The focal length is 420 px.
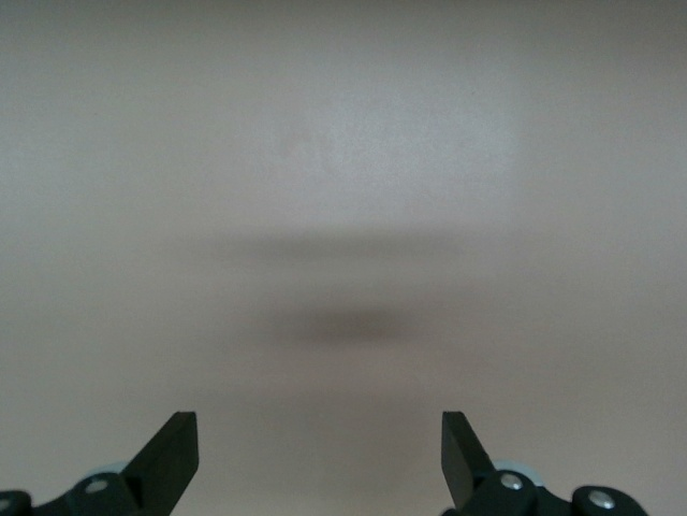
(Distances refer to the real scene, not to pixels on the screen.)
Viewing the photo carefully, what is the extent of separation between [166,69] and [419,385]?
0.43 m

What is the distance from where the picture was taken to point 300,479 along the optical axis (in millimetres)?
506

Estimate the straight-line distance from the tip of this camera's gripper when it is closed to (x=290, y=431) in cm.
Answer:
36.5

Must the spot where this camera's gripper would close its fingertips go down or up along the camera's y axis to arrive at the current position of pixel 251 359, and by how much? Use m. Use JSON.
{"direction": "down", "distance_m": 0.049}

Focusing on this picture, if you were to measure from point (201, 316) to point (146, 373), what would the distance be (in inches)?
3.89

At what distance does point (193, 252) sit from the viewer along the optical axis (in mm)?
452

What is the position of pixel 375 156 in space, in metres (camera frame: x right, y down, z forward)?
(0.029, -0.109, 0.428)

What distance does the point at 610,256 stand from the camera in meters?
0.44

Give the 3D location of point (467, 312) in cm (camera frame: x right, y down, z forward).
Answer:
(13.4, 5.5, 46.1)

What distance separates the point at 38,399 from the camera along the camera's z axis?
0.49m

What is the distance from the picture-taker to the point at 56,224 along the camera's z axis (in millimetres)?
447

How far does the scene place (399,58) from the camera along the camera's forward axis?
0.41 meters

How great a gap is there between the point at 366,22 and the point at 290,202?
0.632 feet

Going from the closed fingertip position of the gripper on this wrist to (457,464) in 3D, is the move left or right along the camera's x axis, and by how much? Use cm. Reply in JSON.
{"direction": "right", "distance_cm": 4.4}

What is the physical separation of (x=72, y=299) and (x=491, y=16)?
21.13 inches

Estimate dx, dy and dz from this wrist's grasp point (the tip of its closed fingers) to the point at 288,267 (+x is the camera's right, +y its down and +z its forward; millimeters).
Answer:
(-54, -57, 292)

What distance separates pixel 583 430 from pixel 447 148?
375 mm

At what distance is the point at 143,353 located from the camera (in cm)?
47.8

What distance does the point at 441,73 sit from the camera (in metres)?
0.41

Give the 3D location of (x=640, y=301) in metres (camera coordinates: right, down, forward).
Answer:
(0.320, 0.042, 0.450)

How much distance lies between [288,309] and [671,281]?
41.7 centimetres

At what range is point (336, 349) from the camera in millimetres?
475
